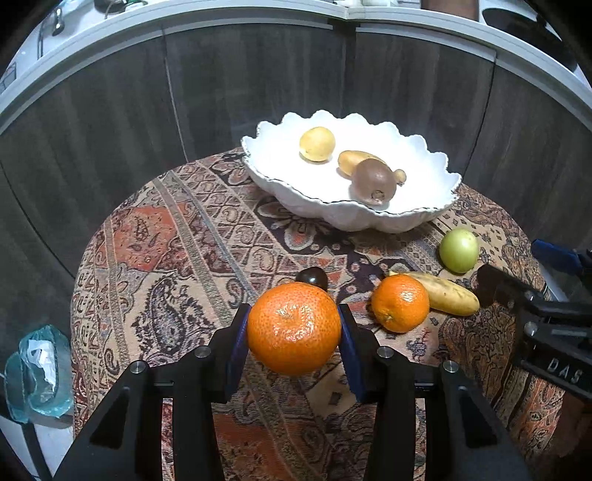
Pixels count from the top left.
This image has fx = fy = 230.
Could you estimate how far the spot at (366, 233) is from the camera?
(A) 46.8cm
(B) 24.6cm
(B)
distance camera the spot at (140, 374)
(A) 5.7cm
(B) 1.5cm
(C) 2.9cm
(A)
The spot at (423, 419) or the spot at (272, 83), which one's closer?
(A) the spot at (272, 83)
(B) the spot at (423, 419)
(B)
Between the spot at (231, 432) and the spot at (345, 205), which is nearer the lens?
(A) the spot at (345, 205)
(B) the spot at (231, 432)
(B)
Guess how far the spot at (167, 284) is from the lens.
(A) 19.4cm
(B) 69.7cm
(C) 10.3cm
(D) 36.8cm
(A)
